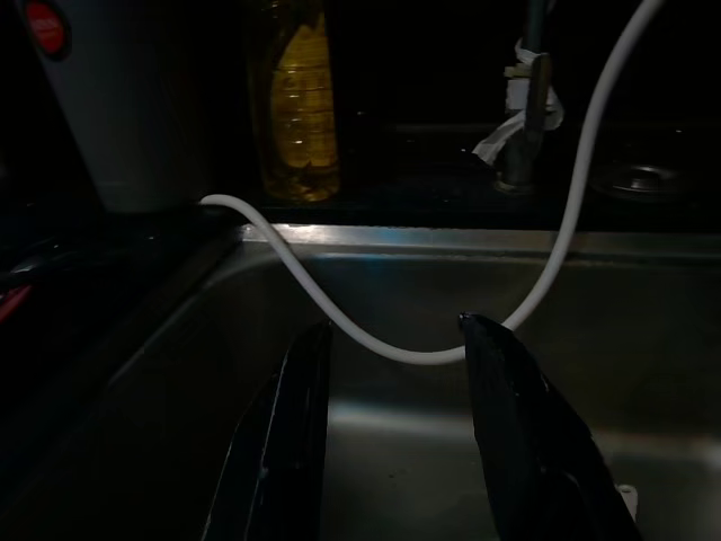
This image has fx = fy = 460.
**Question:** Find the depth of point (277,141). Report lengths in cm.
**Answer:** 42.8

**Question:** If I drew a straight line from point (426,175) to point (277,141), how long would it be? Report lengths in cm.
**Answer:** 14.9

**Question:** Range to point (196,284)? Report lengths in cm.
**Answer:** 35.9

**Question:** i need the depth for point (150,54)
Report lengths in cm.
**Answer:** 35.8

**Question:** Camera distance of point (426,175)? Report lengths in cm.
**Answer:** 45.4

